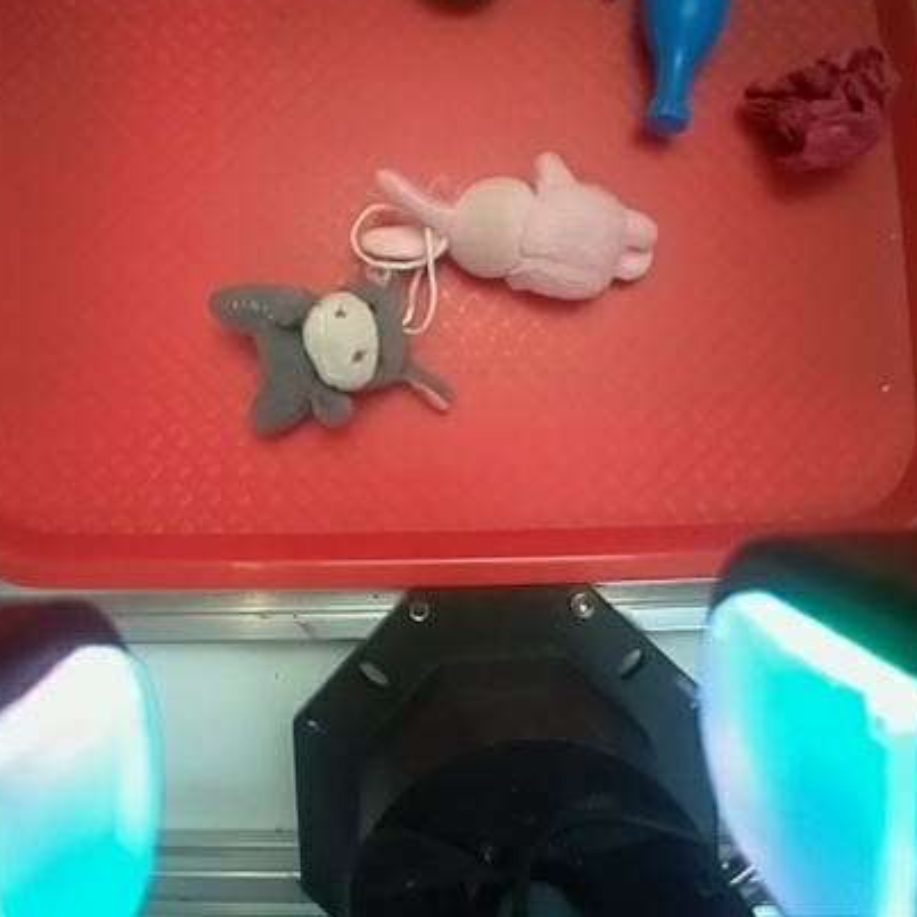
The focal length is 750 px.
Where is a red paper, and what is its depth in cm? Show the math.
Pixel: (818, 108)
Edges: (766, 138), (896, 88)
Size in the image = √((896 − 766)² + (138 − 88)²) = 139 px
Actual size ≈ 5.1 cm
Distance = focal length × actual size ÷ size in the image = 750 × 5.1 ÷ 139 = 27.5 cm
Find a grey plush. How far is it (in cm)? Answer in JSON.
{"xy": [321, 349], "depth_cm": 26.9}
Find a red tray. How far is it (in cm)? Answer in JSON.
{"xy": [114, 80], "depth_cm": 29.6}
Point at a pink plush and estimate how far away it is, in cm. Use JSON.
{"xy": [544, 230], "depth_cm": 26.1}
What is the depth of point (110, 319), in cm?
28.9
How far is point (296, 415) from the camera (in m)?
0.282
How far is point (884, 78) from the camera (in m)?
0.263
